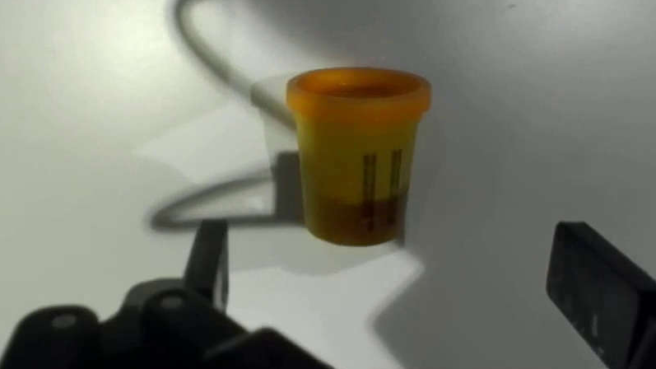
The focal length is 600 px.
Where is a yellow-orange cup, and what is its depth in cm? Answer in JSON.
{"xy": [357, 105], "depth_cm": 20.0}
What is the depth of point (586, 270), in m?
0.141
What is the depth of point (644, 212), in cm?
24.6
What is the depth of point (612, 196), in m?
0.246
